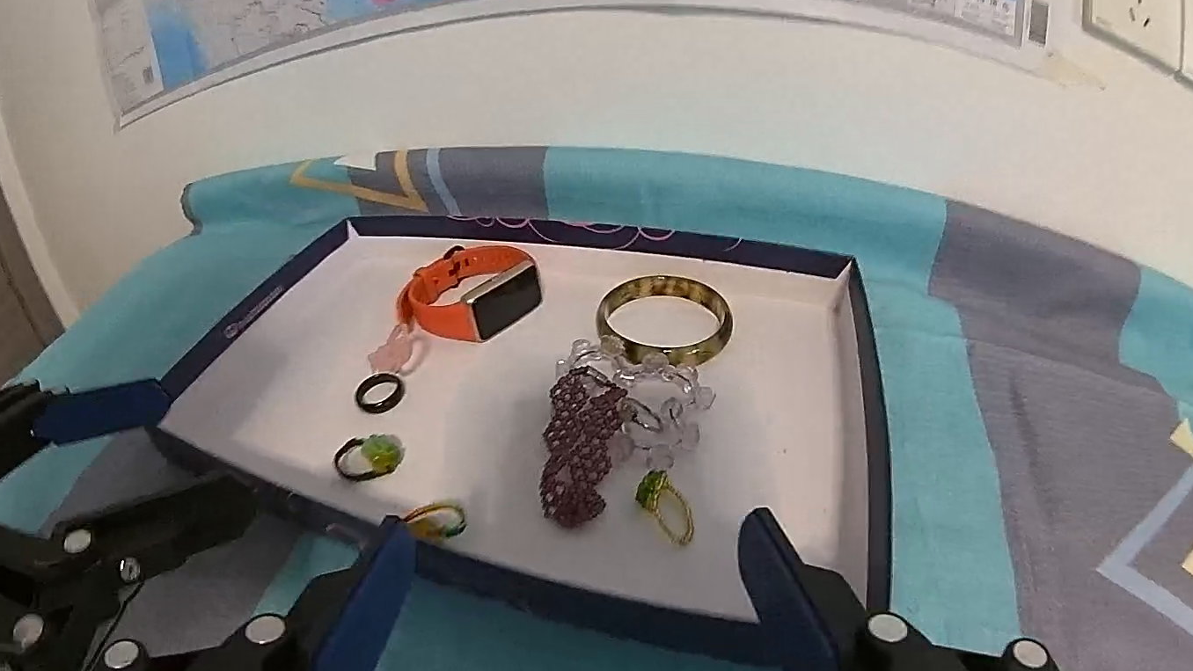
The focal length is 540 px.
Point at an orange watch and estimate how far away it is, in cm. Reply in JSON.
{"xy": [498, 303], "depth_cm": 24.3}
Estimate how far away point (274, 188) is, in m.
0.410
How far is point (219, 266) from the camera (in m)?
0.367
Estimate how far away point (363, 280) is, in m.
0.301
